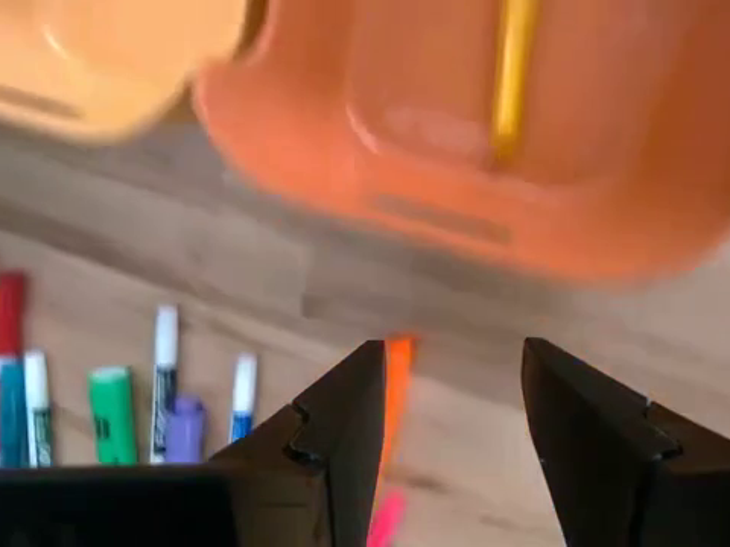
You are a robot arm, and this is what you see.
Is it the surface at (303, 228) or the surface at (650, 145) that's closer to the camera? Format: JSON
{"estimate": "surface at (650, 145)"}
The surface at (384, 155) — depth (inches)? Roughly is fine. Format: JSON
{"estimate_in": 8}
Which of the surface at (92, 84) or the surface at (533, 177) is the shorter distance from the camera? Format: JSON
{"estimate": "surface at (533, 177)"}
